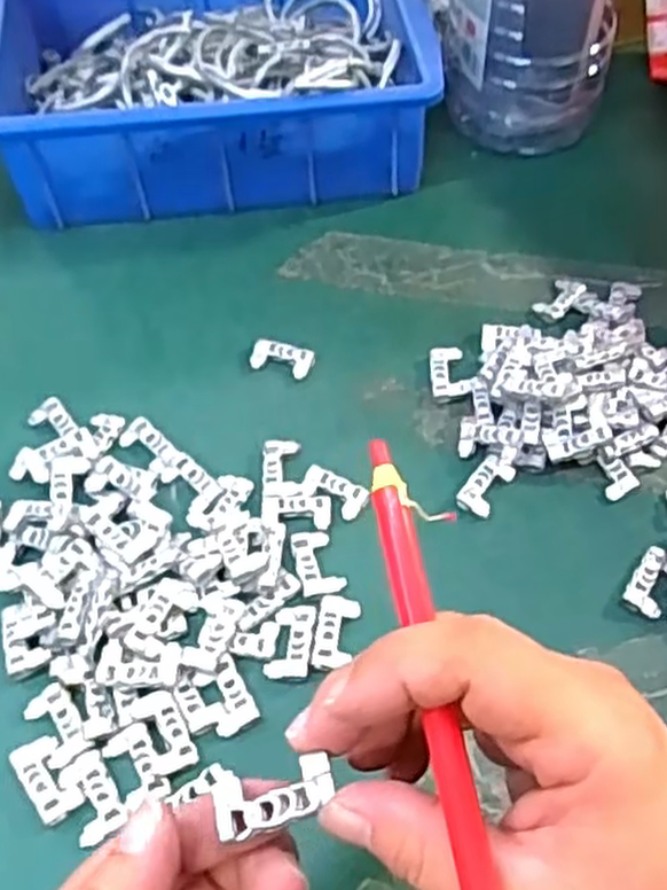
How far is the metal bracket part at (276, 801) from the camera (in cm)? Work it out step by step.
Edge pixels: (213, 809), (335, 784)
True size ≈ 3.1 cm
Size in the image = √((335 − 213)² + (809 − 784)²) = 125 px
Focal length ≈ 880 px
Distance = focal length × true size ÷ size in the image = 880 × 3.1 ÷ 125 = 21.8 cm
